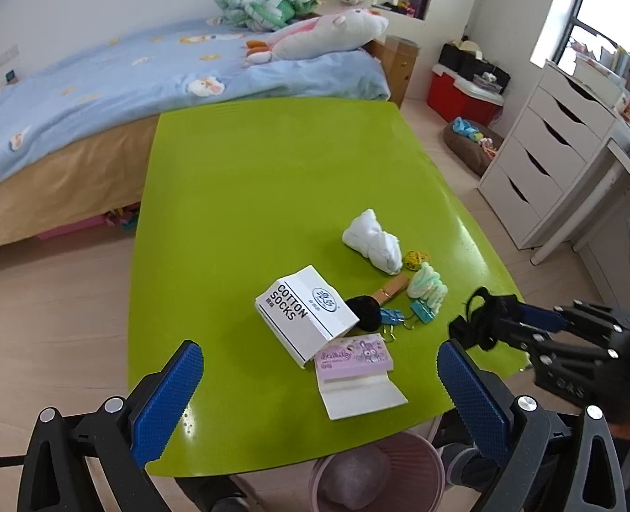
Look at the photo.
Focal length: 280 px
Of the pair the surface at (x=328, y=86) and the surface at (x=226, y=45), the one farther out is the surface at (x=226, y=45).
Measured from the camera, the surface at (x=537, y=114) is 26.4 inches away.
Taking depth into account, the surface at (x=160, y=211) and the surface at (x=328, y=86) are 17.5 inches apart.
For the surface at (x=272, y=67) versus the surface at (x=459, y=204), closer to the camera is the surface at (x=459, y=204).
